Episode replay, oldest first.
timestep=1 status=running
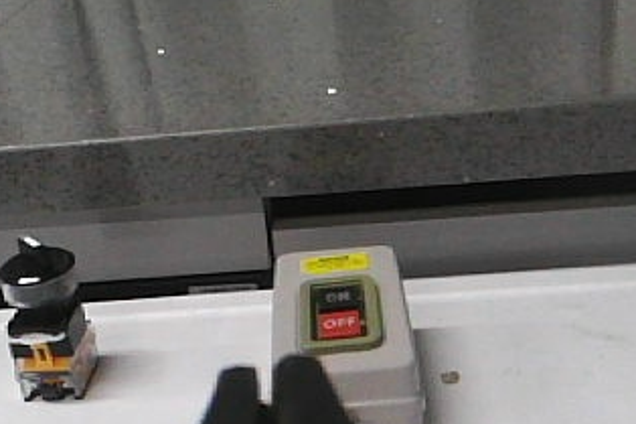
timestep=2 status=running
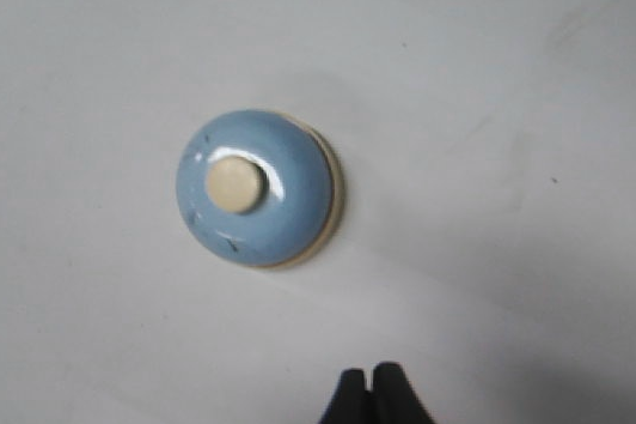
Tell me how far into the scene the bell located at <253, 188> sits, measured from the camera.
8.0 inches
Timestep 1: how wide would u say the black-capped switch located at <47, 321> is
1.3 inches
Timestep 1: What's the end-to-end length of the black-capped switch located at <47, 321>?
2.9 inches
